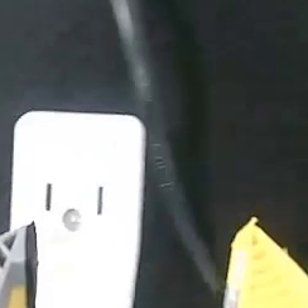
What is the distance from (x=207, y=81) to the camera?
0.500 feet

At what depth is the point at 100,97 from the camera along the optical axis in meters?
0.15

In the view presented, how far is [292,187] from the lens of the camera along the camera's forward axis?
154 mm

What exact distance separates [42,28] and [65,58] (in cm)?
1.0

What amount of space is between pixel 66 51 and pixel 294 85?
5.9 centimetres

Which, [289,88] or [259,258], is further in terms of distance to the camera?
[289,88]

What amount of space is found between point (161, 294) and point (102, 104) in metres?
0.05

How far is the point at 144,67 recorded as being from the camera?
15.0 centimetres

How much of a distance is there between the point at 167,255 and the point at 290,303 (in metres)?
0.05

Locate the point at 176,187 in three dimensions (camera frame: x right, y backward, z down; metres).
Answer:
(0.006, -0.151, 0.009)

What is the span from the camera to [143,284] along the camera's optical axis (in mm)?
151

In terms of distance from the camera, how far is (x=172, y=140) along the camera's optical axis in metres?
0.15

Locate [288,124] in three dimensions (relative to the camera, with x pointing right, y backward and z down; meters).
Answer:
(0.034, -0.154, -0.008)

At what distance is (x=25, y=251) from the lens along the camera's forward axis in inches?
4.38

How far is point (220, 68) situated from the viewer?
15.3cm

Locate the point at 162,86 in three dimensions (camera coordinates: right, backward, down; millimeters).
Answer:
(2, -152, -18)

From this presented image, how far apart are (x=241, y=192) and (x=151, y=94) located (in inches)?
1.35

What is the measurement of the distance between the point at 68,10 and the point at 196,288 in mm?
80

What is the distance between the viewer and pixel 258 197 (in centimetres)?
15.3

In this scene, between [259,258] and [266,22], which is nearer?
[259,258]
